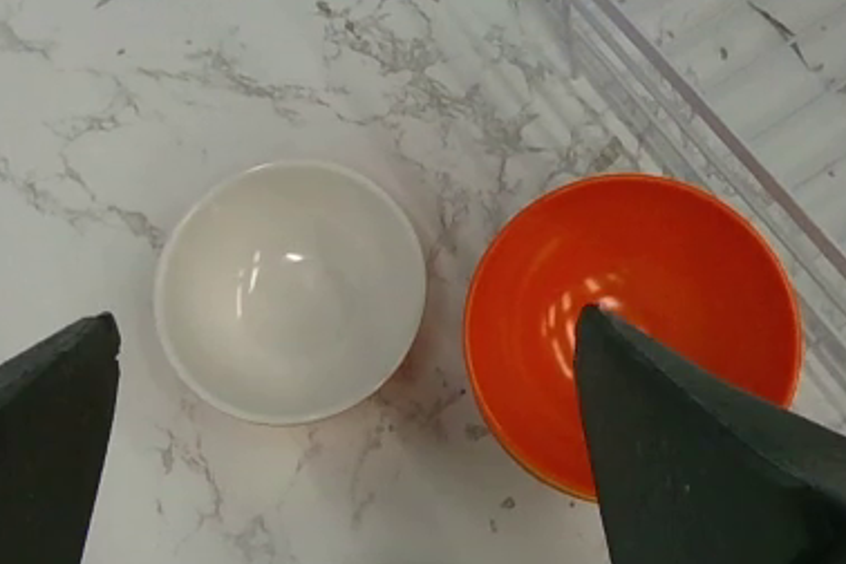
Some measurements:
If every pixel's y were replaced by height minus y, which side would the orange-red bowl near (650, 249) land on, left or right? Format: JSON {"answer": "right"}
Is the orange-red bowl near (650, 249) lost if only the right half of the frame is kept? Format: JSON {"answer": "no"}
